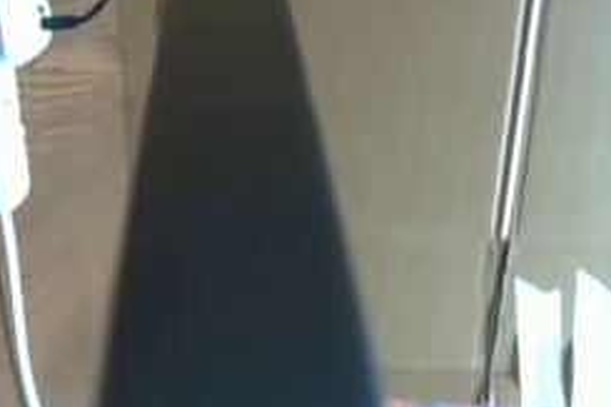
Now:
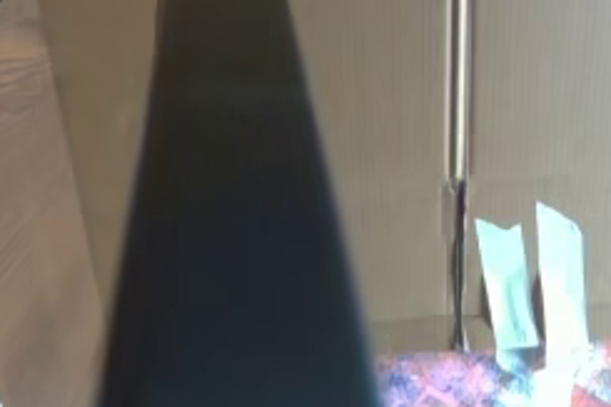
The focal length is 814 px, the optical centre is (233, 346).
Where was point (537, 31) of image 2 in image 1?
[597, 103]
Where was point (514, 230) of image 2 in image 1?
[553, 295]
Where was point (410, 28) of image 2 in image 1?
[473, 87]
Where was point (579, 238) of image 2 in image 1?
out of view
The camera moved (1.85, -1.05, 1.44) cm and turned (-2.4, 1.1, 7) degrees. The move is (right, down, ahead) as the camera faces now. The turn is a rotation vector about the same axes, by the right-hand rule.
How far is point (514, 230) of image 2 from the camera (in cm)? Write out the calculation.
Match in image 1: (553, 295)
Lens distortion: small
Without the rotation = (553, 295) rotated by (2.4, -1.1, -7) degrees = (526, 224)
Disparity in x = 526 - 514 = 12 px
Pixels from centre = 526 - 233 = 293 px
Depth = (focal length * move right - pixels from centre * move ahead) / disparity = (814 * 1.85 - 293 * 1.44) / 12 = (1505.9 - 421.92) / 12 = 1083.98 / 12 = 90.3 cm
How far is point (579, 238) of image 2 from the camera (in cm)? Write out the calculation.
Match in image 1: out of view, so can't triangulate
Estimated depth ~ 91.0 cm
